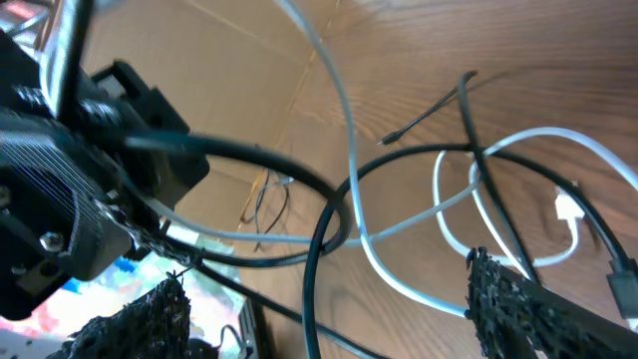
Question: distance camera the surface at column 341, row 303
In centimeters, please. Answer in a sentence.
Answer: In camera coordinates, the surface at column 341, row 303 has a depth of 42.0 cm.

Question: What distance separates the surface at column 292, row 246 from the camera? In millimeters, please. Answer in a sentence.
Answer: Along the camera's viewing axis, the surface at column 292, row 246 is 610 mm out.

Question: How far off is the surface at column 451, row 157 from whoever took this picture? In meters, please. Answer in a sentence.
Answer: The surface at column 451, row 157 lies at roughly 0.340 m from the camera.

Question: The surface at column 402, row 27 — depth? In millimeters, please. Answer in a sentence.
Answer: The estimated depth of the surface at column 402, row 27 from the camera is 531 mm.

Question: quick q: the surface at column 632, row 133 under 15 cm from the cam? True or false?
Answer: false

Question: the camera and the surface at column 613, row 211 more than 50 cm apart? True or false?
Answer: false

